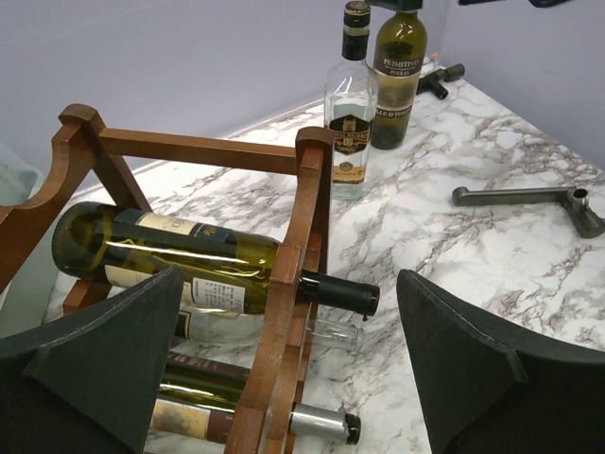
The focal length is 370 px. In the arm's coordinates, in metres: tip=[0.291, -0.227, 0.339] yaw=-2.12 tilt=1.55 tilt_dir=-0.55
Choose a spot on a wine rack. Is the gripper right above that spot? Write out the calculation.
Wine rack: pixel (85, 146)
Spot straight below the gripper: (301, 424)
Gap right in the image ≈ -0.184 m
Gap up in the image ≈ 0.177 m
Image right, in the arm's axes = (cos(yaw), sin(yaw)) = (cos(-2.12), sin(-2.12)) = (-0.522, -0.853)
Image up, in the arm's axes = (-sin(yaw), cos(yaw)) = (0.853, -0.522)
Move = gap right * image right + gap up * image up = -0.184 * (-0.522, -0.853) + 0.177 * (0.853, -0.522) = (0.247, 0.065) m
Goal = tip + move = (0.291, -0.227) + (0.247, 0.065) = (0.538, -0.162) m
Distance to move = sqrt(0.247^2 + 0.065^2) = 0.255 m
Lined up (within 0.02 m)? 0.255 >= 0.02, so no
